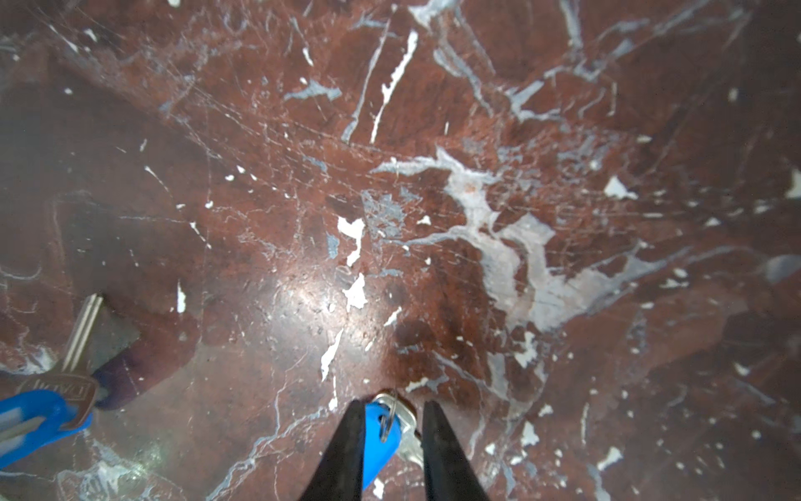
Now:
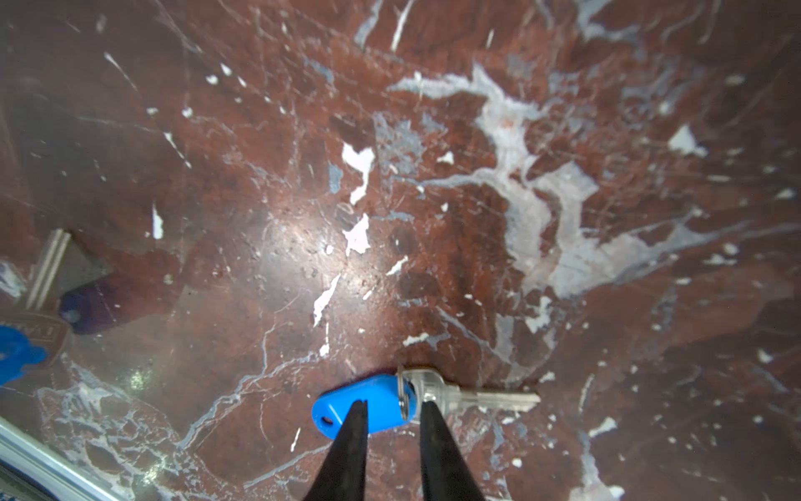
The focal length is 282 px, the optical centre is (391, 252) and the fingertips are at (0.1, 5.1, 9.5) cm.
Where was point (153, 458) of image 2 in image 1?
out of view
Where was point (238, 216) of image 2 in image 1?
[251, 285]
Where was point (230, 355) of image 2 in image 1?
[244, 417]
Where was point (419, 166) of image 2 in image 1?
[402, 229]
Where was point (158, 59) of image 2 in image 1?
[187, 166]
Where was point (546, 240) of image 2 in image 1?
[520, 281]
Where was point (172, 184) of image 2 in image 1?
[194, 264]
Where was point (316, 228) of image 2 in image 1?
[319, 289]
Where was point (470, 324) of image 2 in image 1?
[465, 365]
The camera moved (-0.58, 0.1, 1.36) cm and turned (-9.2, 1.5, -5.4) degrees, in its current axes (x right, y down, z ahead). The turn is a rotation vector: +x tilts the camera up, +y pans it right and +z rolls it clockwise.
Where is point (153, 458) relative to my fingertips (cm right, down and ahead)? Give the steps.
In image 1: out of view, so can't triangulate
Depth by eye ≈ 15.7 cm
Right of the camera ≈ -13.3 cm
Down from the camera ≈ 10.7 cm
From the fingertips = (right, down, depth) - fingertips = (-13.3, 10.7, 15.7) - (0.1, 5.1, 9.5) = (-13.4, 5.6, 6.2) cm
Would the fingertips close on that exact spot? no
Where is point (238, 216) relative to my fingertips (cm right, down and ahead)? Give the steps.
In image 1: (251, 285)
Lens distortion: small, but non-square pixels can throw off triangulation
Depth by eye ≈ 10.5 cm
Right of the camera = (x - centre x) · depth / focal length = (238 - 391) · 10.5 / 282 = -5.7 cm
Down from the camera = (y - centre y) · depth / focal length = (216 - 252) · 10.5 / 282 = -1.3 cm
From the fingertips = (right, down, depth) - fingertips = (-5.7, -1.3, 10.5) - (0.1, 5.1, 9.5) = (-5.8, -6.4, 1.0) cm
Would the fingertips close on that exact spot? no
